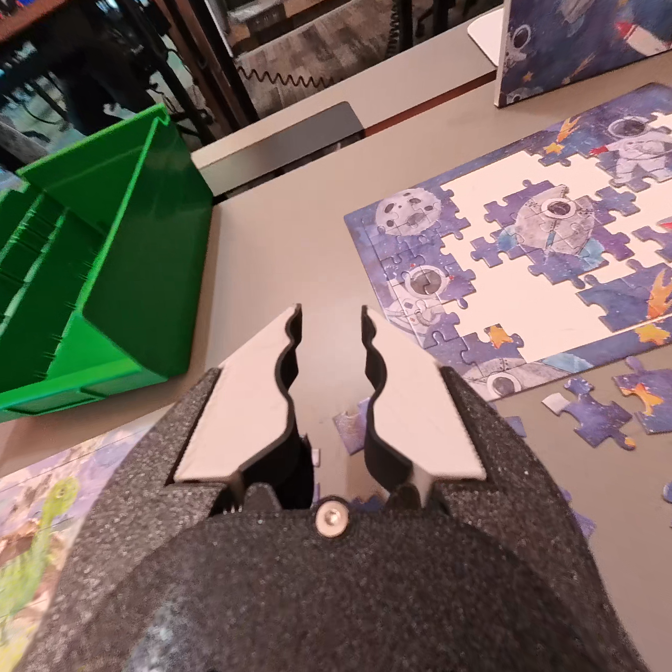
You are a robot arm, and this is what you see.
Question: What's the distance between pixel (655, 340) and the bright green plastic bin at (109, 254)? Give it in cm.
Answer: approx. 34.4 cm

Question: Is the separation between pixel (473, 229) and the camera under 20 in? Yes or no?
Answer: yes

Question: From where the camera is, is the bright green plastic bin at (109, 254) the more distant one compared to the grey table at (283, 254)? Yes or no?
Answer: no

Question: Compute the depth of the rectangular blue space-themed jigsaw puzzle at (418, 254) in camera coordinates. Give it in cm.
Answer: approx. 23.9 cm

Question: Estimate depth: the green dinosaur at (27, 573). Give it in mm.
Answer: approx. 206 mm

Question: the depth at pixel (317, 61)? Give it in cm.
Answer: approx. 222.4 cm

